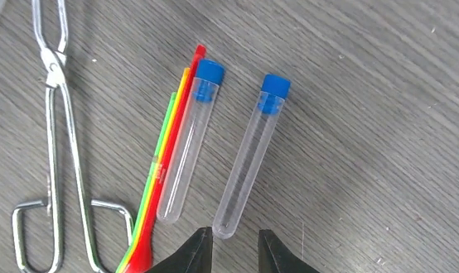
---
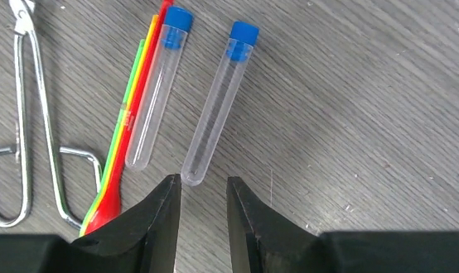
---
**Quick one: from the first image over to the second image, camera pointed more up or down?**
Down.

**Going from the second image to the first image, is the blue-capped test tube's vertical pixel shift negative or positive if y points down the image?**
Positive.

